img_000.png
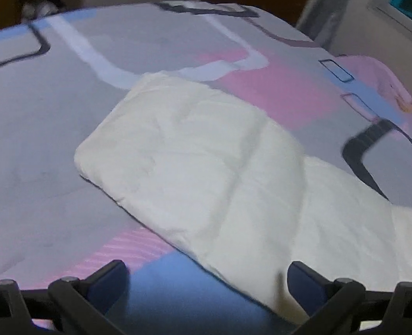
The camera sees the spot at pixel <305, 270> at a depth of 0.13 metres.
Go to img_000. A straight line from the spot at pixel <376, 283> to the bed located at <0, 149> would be 0.31 metres long.
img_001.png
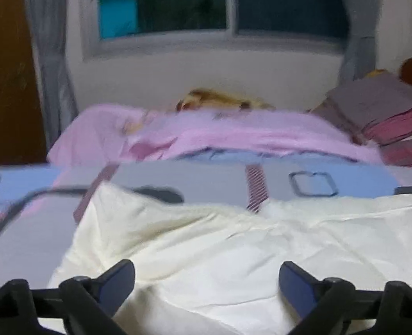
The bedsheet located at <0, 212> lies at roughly 0.35 metres from the camera.
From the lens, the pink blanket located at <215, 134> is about 0.62 metres away.
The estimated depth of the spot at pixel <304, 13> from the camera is 1.55 metres.
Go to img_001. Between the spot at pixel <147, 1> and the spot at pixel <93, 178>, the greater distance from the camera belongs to the spot at pixel <147, 1>.
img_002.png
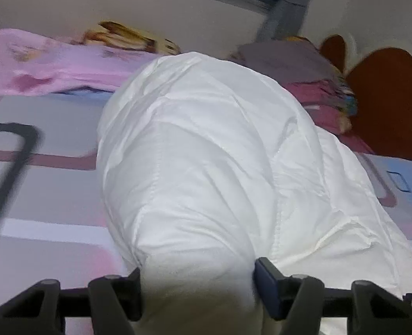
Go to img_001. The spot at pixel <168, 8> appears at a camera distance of 1.54 metres.
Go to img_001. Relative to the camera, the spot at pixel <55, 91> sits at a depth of 1.51 metres.
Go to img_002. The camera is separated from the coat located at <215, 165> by 0.15 metres.
